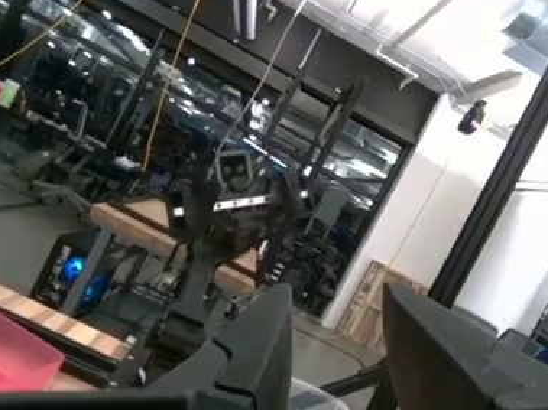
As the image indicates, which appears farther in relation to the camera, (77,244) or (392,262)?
(392,262)

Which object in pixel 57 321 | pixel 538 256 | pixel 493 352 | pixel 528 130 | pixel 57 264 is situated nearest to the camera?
pixel 493 352

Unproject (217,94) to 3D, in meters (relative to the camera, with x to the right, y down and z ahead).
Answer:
(-0.564, -1.119, 4.850)

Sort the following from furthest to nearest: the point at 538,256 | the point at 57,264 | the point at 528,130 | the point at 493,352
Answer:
the point at 538,256 → the point at 57,264 → the point at 528,130 → the point at 493,352

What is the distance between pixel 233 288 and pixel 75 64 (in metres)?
3.701

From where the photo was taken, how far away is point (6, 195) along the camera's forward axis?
438.1 centimetres

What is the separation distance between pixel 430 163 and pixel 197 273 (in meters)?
4.691

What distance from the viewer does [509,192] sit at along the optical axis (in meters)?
0.746

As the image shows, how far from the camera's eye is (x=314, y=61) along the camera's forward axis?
497.8 cm

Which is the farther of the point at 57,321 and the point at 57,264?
the point at 57,264

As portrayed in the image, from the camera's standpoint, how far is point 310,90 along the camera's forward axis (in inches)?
196.88

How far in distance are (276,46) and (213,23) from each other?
679 mm

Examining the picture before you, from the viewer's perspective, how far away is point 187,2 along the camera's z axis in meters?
4.840

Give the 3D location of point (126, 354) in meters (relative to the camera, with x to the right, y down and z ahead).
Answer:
(-0.269, 0.275, 0.860)

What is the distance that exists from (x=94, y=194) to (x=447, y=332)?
4.840 meters

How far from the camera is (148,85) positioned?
4.798 m

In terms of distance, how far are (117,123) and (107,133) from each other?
0.140 m

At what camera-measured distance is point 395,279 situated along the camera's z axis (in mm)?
5050

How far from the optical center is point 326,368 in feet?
12.715

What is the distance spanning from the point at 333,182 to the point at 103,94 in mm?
2533

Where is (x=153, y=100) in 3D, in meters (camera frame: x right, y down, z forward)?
(-1.190, -1.042, 4.793)

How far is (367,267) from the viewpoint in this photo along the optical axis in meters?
5.093
